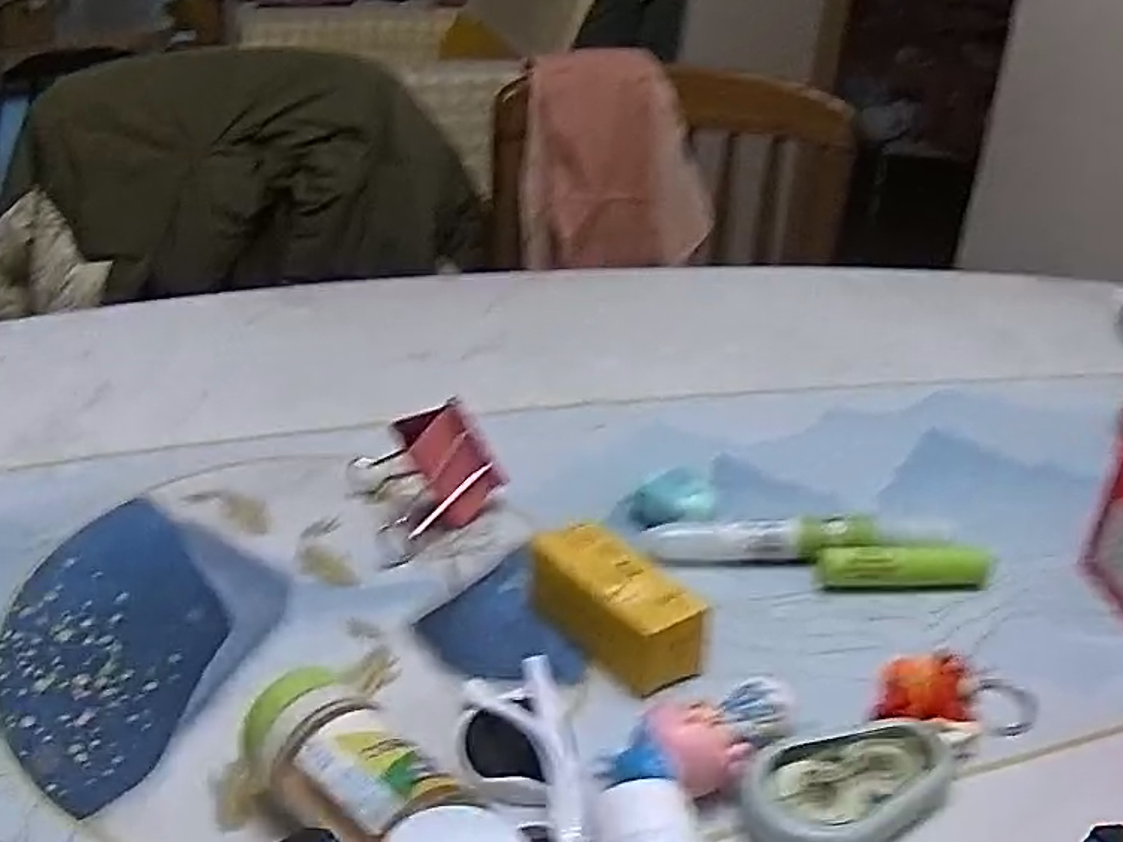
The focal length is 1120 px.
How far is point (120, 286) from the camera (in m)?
1.174
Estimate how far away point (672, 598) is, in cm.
42.2
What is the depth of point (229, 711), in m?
0.381
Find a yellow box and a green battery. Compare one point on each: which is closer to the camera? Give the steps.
Yellow box: at (604, 595), depth ~ 41.6 cm
Green battery: at (894, 569), depth ~ 49.0 cm
Depths: 41.6 < 49.0
Closer to the camera: yellow box
